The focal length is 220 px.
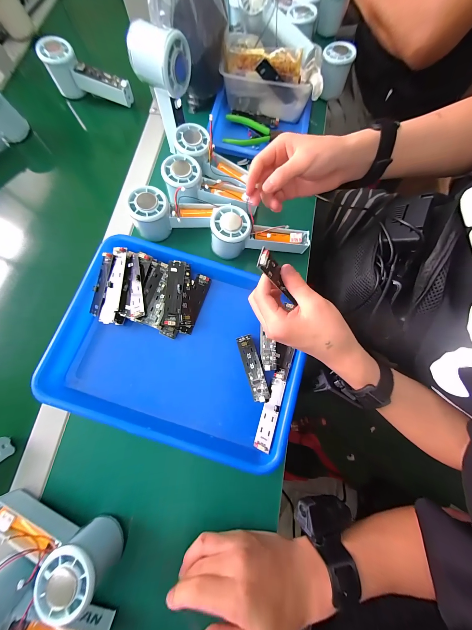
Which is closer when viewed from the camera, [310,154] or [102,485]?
[310,154]

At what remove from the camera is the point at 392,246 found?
0.953 feet

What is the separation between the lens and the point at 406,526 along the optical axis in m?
0.268

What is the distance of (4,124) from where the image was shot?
1.244 ft

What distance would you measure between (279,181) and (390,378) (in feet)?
0.873

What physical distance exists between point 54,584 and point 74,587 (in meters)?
0.021

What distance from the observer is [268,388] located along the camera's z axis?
30.1 centimetres

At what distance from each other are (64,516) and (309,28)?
87.3 cm

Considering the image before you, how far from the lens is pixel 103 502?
27.9 centimetres

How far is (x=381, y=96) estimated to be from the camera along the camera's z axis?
584 millimetres

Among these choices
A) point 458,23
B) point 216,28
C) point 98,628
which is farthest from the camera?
point 458,23

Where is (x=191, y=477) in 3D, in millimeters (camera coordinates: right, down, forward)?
(-64, 233, 310)

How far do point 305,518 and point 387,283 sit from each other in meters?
0.311

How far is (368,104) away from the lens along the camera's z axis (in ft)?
2.052

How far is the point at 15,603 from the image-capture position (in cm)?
22.4

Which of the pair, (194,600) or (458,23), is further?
(458,23)

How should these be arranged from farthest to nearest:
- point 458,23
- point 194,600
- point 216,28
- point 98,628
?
point 458,23
point 216,28
point 98,628
point 194,600

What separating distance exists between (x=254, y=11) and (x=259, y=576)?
2.551ft

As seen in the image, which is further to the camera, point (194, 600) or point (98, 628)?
point (98, 628)

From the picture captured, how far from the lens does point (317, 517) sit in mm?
246

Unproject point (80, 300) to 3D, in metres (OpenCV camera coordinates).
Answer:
(-0.222, -0.021, 0.308)

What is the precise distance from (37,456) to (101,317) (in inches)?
8.04

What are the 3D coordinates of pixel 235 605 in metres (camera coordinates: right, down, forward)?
(0.000, 0.261, 0.194)
